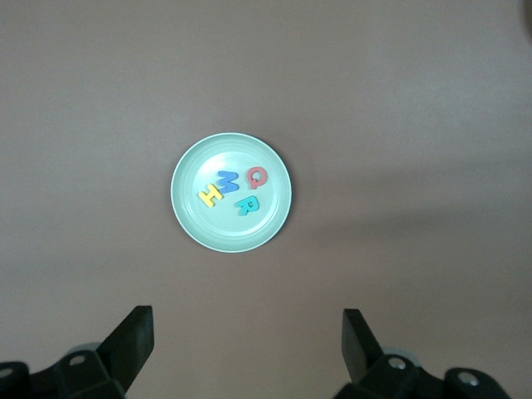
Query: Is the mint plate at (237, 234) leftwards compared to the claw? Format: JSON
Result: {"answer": true}
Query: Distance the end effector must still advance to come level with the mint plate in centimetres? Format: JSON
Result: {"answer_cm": 39.3}
